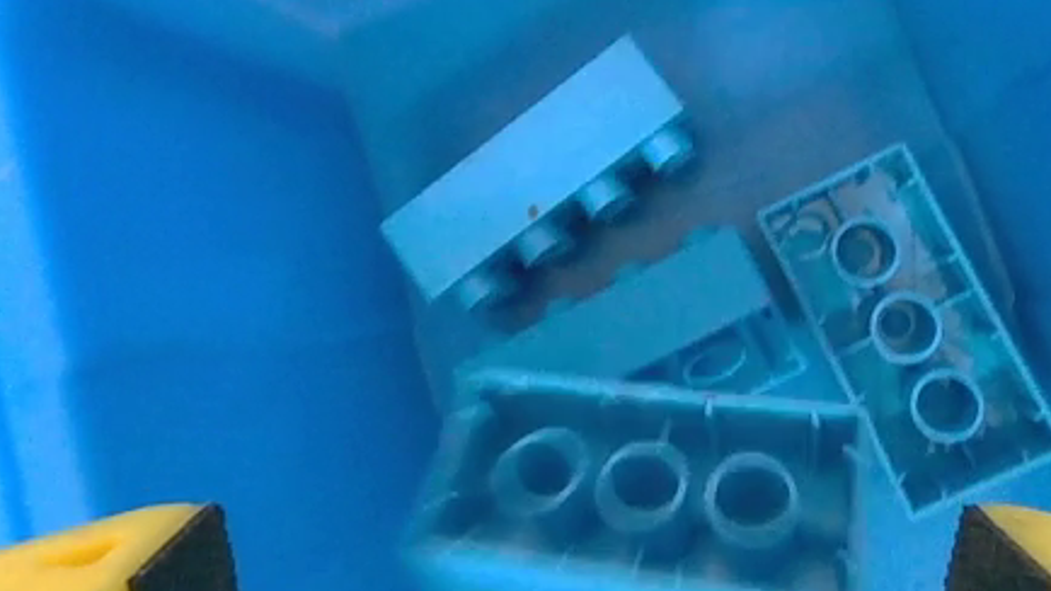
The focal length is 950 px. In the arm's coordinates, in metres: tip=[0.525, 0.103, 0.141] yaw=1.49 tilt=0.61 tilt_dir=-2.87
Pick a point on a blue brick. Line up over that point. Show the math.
Blue brick: pixel (897, 303)
Where the gripper would land: (712, 413)
Gap right in the image ≈ 0.038 m
Gap up in the image ≈ 0.024 m
Image right, in the arm's axes = (cos(yaw), sin(yaw)) = (cos(1.49), sin(1.49)) = (0.081, 0.997)
Image up, in the arm's axes = (-sin(yaw), cos(yaw)) = (-0.997, 0.081)
Move = gap right × image right + gap up × image up = 0.038 × (0.081, 0.997) + 0.024 × (-0.997, 0.081) = (-0.021, 0.040) m
New position = tip + move = (0.525, 0.103) + (-0.021, 0.040) = (0.504, 0.143) m
Length of the move = √((-0.021)² + 0.040²) = 0.045 m
Lined up before moving (within 0.02 m)? 0.045 ≥ 0.02, so no
